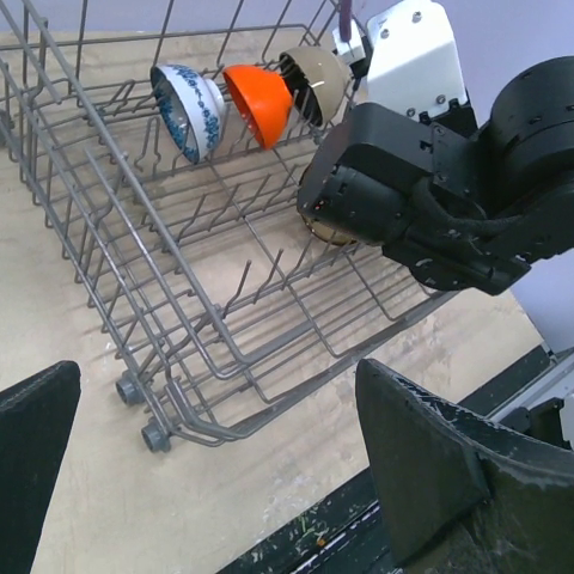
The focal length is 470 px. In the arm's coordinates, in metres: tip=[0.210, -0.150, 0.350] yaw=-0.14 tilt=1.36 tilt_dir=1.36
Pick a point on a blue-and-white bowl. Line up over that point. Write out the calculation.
Blue-and-white bowl: at (190, 101)
Where the gripper would land: (102, 488)
Gap right in the picture ~ 0.024 m
Gap up in the picture ~ 0.368 m
Picture right, in the arm's axes = (cos(yaw), sin(yaw)) = (cos(-0.14), sin(-0.14)) = (0.990, -0.140)
Picture up, in the arm's axes = (-sin(yaw), cos(yaw)) = (0.140, 0.990)
Move = gap right * picture right + gap up * picture up = 0.024 * (0.990, -0.140) + 0.368 * (0.140, 0.990) = (0.075, 0.361) m
Target = tip + move = (0.210, -0.150) + (0.075, 0.361) = (0.285, 0.211) m
Length of the move = sqrt(0.075**2 + 0.361**2) = 0.369 m
Lined up to begin with (within 0.02 m)? 0.369 >= 0.02, so no
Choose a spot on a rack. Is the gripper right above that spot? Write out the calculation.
Rack: at (238, 298)
Where the gripper would land: (102, 488)
Gap right in the picture ~ 0.129 m
Gap up in the picture ~ 0.217 m
Picture right, in the arm's axes = (cos(yaw), sin(yaw)) = (cos(-0.14), sin(-0.14)) = (0.990, -0.140)
Picture up, in the arm's axes = (-sin(yaw), cos(yaw)) = (0.140, 0.990)
Move = gap right * picture right + gap up * picture up = 0.129 * (0.990, -0.140) + 0.217 * (0.140, 0.990) = (0.158, 0.197) m
Target = tip + move = (0.210, -0.150) + (0.158, 0.197) = (0.368, 0.047) m
Length of the move = sqrt(0.158**2 + 0.197**2) = 0.253 m
Lined up (within 0.02 m)? 0.253 >= 0.02, so no
